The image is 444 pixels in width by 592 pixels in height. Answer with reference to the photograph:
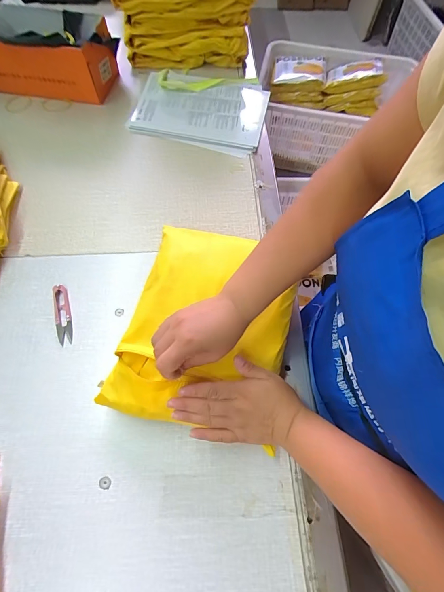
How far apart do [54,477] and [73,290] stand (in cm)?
27.2

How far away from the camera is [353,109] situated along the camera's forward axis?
184.9cm

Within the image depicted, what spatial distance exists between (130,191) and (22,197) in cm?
20.7

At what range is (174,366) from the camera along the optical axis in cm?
32.9

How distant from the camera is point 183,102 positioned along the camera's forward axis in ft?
2.381

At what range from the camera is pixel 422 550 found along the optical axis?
22.8cm

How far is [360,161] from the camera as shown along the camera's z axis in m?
0.315

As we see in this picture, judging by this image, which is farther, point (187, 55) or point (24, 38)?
point (187, 55)

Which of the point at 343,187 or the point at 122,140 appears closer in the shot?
the point at 343,187

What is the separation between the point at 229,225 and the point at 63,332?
1.119 feet

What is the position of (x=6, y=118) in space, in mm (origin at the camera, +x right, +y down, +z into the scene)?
(-490, -404, 693)

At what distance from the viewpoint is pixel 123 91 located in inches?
29.32

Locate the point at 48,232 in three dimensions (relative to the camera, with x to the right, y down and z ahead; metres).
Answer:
(-0.322, -0.118, 0.564)

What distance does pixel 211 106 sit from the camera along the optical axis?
0.736 metres

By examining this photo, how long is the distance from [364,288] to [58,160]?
65.9 cm

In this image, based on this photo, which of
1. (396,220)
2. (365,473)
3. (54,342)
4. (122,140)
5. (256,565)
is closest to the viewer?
(396,220)

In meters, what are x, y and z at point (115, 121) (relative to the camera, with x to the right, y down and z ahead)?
(-0.241, -0.396, 0.691)

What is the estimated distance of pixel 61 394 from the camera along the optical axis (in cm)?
44.1

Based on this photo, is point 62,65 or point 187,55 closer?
point 62,65

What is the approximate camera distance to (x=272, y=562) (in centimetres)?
36.3

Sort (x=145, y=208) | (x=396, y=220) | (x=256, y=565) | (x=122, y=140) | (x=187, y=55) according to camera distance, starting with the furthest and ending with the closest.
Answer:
(x=187, y=55), (x=122, y=140), (x=145, y=208), (x=256, y=565), (x=396, y=220)

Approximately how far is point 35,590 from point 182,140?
0.767 meters

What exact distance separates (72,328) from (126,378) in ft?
0.492
